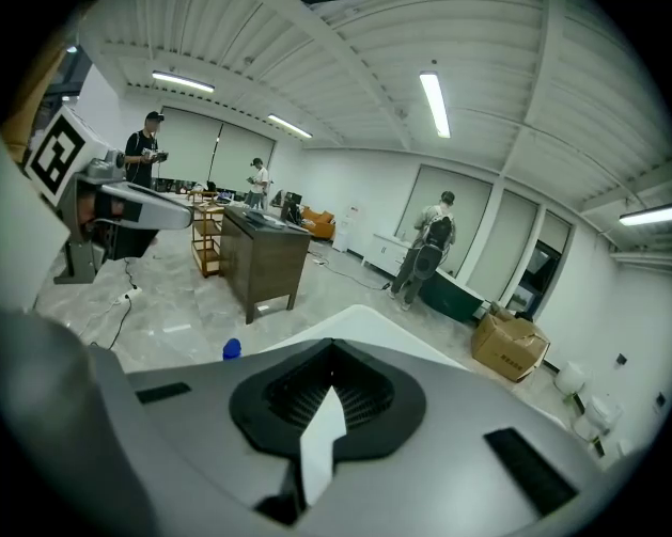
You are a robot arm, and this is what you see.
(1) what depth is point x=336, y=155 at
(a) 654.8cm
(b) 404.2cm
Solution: b
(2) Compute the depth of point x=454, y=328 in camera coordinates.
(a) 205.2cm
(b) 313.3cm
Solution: a
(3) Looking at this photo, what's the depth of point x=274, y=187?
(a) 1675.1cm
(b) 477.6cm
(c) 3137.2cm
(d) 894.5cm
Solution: b
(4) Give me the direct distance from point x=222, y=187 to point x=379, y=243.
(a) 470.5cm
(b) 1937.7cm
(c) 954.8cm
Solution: a
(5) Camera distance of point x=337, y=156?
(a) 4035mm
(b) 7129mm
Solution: a
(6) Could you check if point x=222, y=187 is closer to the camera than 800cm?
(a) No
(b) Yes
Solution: b
